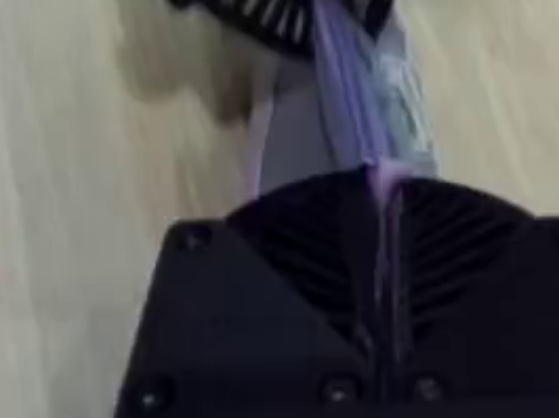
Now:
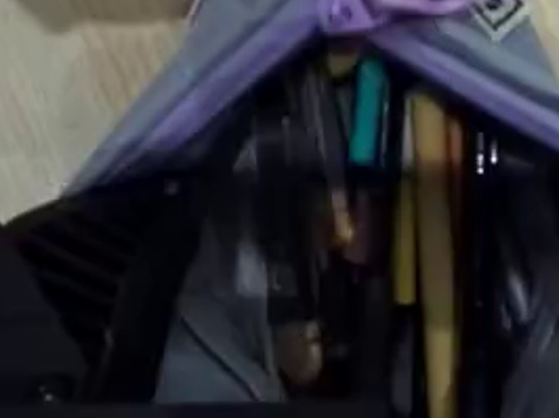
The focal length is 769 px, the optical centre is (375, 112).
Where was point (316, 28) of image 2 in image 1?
moved
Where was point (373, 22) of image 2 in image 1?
moved
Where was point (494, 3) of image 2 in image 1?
moved
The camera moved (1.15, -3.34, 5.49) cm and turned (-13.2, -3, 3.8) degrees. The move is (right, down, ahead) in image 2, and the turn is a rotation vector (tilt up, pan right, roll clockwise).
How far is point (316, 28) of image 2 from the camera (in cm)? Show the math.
Same point in image 1: it moved, so can't triangulate
Depth by eye ≈ 19.2 cm
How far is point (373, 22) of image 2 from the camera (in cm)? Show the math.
Same point in image 1: it moved, so can't triangulate
Depth by eye ≈ 19.0 cm
